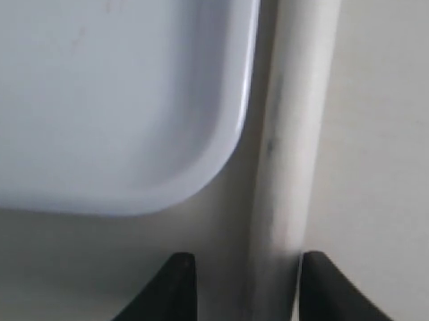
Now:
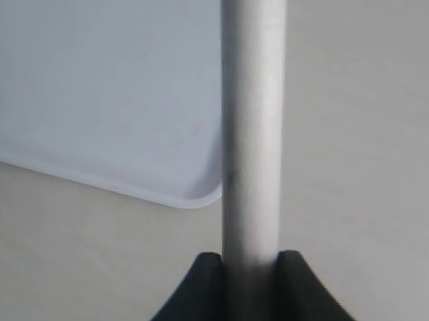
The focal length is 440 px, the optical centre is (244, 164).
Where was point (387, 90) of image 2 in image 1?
out of view
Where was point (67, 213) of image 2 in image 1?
out of view
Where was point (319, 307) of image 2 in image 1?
on the gripper
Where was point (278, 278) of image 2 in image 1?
on the gripper
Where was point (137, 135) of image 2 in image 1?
out of view
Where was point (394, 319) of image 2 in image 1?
out of view
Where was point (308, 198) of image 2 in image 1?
[413, 105]
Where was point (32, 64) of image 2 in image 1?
out of view
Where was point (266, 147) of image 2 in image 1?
moved
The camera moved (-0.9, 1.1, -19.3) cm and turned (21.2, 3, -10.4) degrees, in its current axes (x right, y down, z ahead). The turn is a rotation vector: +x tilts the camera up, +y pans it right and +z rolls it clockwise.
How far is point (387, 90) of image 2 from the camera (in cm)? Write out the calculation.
Same point in image 1: out of view, so can't triangulate
Depth by eye ≈ 31.7 cm
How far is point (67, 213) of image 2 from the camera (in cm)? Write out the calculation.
Same point in image 1: out of view, so can't triangulate
Depth by eye ≈ 29.5 cm
